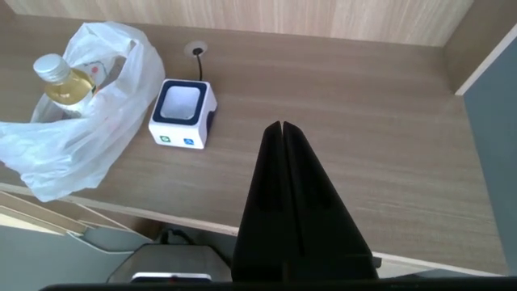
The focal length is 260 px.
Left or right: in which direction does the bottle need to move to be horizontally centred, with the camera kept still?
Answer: right
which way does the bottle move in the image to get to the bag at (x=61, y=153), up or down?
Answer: down
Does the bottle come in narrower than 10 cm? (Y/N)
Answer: Y.
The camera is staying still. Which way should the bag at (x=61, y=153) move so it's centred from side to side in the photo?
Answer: right
